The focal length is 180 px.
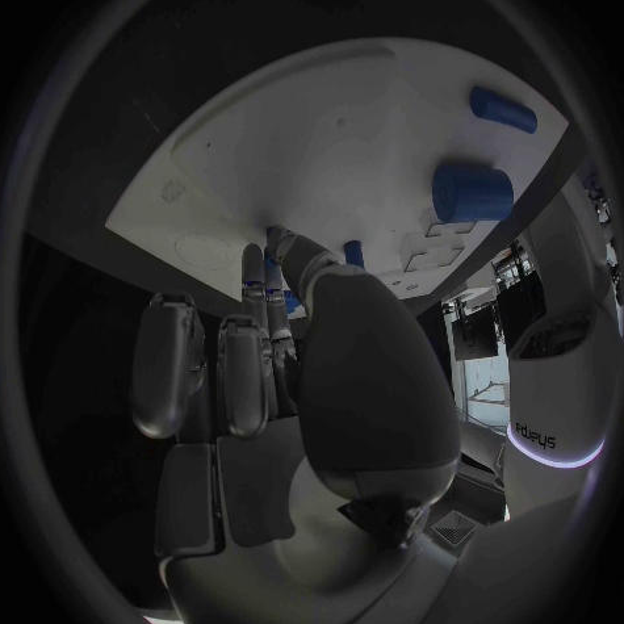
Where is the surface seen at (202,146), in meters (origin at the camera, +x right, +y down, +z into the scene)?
(-0.050, -0.062, 0.059)

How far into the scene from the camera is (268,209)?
0.346ft

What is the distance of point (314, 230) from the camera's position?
13.1 cm

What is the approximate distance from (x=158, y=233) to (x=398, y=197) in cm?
20.5

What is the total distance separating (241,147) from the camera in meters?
0.066

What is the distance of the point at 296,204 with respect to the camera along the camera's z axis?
10.5 cm

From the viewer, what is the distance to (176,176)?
0.080 metres

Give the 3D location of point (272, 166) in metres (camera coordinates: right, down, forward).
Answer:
(-0.020, -0.060, 0.078)

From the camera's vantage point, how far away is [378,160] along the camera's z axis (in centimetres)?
8.1

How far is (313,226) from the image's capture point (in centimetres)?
12.7

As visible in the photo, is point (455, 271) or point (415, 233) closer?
point (415, 233)

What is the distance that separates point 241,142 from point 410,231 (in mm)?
167

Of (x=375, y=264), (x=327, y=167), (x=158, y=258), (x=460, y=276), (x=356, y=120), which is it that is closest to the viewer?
(x=356, y=120)

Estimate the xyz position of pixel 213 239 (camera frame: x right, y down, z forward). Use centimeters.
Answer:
(-9.0, -5.3, 14.2)

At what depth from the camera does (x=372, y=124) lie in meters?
0.062

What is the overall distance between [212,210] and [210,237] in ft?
0.101

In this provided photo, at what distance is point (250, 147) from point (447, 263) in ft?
0.753

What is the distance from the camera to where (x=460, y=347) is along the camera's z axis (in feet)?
4.554

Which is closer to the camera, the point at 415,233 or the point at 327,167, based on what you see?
the point at 327,167

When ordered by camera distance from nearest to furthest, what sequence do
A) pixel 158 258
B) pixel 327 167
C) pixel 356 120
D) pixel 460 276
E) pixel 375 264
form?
pixel 356 120, pixel 327 167, pixel 158 258, pixel 375 264, pixel 460 276

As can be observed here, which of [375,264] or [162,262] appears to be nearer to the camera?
[162,262]

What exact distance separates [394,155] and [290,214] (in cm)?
7.6

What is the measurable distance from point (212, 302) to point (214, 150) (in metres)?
0.260
